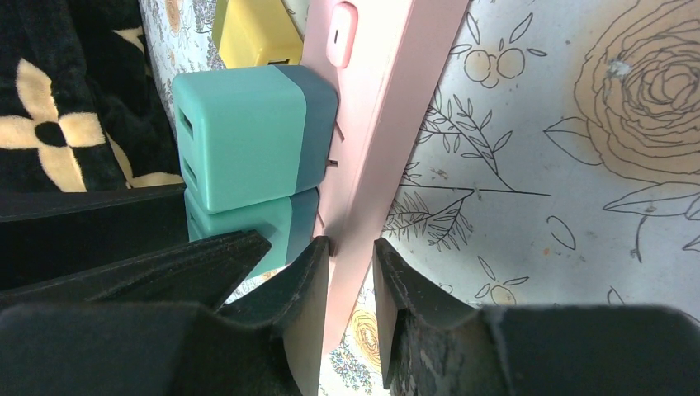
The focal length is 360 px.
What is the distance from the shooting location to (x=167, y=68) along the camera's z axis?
0.378 metres

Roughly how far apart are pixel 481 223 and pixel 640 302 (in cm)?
4.7

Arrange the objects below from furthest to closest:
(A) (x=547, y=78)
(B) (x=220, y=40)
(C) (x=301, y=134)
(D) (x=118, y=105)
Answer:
1. (D) (x=118, y=105)
2. (B) (x=220, y=40)
3. (C) (x=301, y=134)
4. (A) (x=547, y=78)

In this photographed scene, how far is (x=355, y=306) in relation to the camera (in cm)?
20.2

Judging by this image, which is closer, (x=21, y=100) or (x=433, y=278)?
(x=433, y=278)

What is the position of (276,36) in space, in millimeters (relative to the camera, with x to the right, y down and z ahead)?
(-35, -76, 162)

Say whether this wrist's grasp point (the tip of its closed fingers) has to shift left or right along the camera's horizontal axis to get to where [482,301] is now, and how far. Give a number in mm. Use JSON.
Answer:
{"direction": "right", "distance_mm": 48}

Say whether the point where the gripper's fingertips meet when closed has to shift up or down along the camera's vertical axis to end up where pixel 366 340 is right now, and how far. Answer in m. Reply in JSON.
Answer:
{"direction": "down", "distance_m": 0.061}

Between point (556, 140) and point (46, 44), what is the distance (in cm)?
45.7

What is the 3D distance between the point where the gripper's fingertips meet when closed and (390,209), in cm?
2.4

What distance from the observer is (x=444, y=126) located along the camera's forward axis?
0.122 meters

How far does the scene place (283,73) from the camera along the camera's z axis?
0.376 ft

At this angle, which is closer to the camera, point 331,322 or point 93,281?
point 93,281

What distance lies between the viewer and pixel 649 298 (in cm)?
8.8

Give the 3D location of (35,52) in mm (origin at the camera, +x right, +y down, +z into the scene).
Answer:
(-312, -147, 347)

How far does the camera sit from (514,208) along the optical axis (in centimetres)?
11.0

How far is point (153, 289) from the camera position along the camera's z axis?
10.8cm

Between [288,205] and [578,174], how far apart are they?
0.308 ft

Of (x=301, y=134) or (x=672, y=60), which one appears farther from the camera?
(x=301, y=134)

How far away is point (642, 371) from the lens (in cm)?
3.0

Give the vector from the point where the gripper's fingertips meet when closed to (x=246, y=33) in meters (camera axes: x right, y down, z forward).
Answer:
(-0.048, -0.095, 0.012)

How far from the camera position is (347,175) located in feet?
0.411

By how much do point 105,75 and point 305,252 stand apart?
1.343 feet

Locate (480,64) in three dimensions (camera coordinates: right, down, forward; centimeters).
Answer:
(3.8, -4.1, 10.6)

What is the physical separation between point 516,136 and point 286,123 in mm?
68

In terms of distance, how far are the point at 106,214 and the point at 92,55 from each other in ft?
1.191

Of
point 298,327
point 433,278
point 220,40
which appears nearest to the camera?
point 298,327
